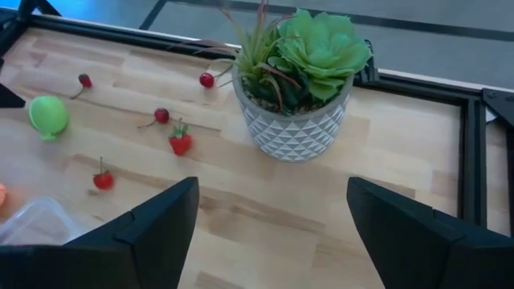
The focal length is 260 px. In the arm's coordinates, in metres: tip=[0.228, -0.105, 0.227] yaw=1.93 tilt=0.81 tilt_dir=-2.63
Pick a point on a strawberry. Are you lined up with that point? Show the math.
Strawberry: pixel (181, 142)
Where the gripper would land, going straight down: (294, 239)
Offset right in the image ≈ -0.153 m
Offset up in the image ≈ 0.130 m
Image right, in the arm's axes = (cos(yaw), sin(yaw)) = (cos(1.93), sin(1.93)) = (-0.352, 0.936)
Image up, in the arm's axes = (-sin(yaw), cos(yaw)) = (-0.936, -0.352)
Move = offset right × image right + offset up × image up = -0.153 × (-0.352, 0.936) + 0.130 × (-0.936, -0.352) = (-0.068, -0.189) m
Target = tip + move = (0.228, -0.105) + (-0.068, -0.189) = (0.160, -0.294) m
Length of the move = √((-0.068)² + (-0.189)²) = 0.201 m
Lined up (within 0.02 m)? 0.201 ≥ 0.02, so no
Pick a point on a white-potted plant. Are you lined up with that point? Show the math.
White-potted plant: pixel (297, 80)
Where the gripper would land, going straight down: (294, 239)
Offset right in the image ≈ 0.014 m
Offset up in the image ≈ 0.128 m
Image right, in the arm's axes = (cos(yaw), sin(yaw)) = (cos(1.93), sin(1.93)) = (-0.352, 0.936)
Image up, in the arm's axes = (-sin(yaw), cos(yaw)) = (-0.936, -0.352)
Move = offset right × image right + offset up × image up = 0.014 × (-0.352, 0.936) + 0.128 × (-0.936, -0.352) = (-0.125, -0.032) m
Target = tip + move = (0.228, -0.105) + (-0.125, -0.032) = (0.103, -0.137) m
Length of the move = √((-0.125)² + (-0.032)²) = 0.129 m
Lined up (within 0.02 m)? 0.129 ≥ 0.02, so no
